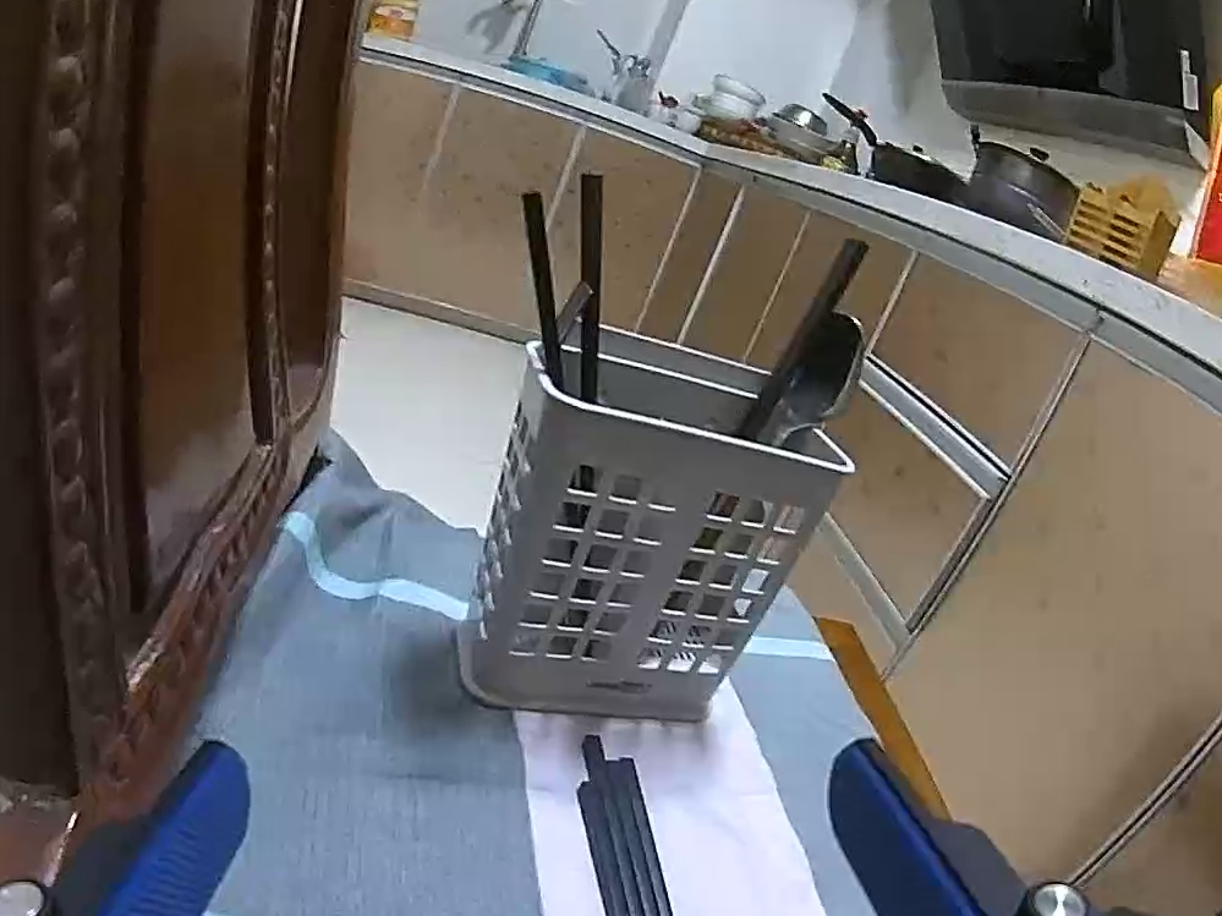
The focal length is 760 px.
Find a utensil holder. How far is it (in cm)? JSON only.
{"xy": [645, 538], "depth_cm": 31.4}
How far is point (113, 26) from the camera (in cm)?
10.4
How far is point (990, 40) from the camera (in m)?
1.265
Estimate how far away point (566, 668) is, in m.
0.349
